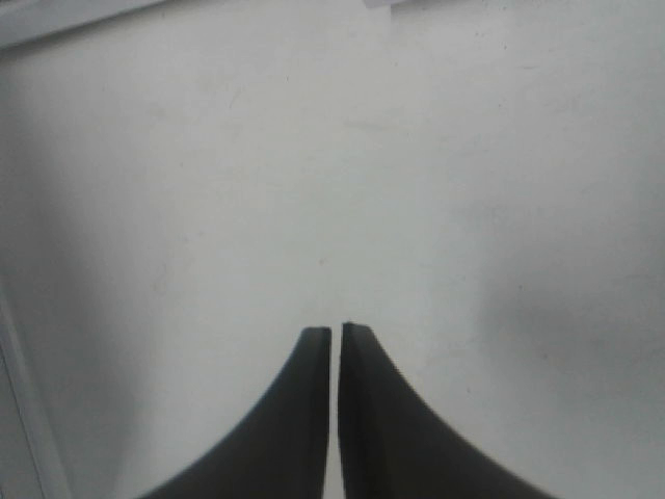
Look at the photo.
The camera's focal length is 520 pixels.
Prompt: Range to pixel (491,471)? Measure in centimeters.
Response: Estimated at 6.5 cm.

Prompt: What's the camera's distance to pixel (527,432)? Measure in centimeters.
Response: Roughly 19.7 cm.

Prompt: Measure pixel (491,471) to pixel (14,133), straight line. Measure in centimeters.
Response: Looks like 36.0 cm.

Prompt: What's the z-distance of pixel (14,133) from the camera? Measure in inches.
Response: About 13.1 in from the camera.

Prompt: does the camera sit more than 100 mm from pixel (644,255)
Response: Yes

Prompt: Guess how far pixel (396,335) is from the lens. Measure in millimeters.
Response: Its depth is about 221 mm.

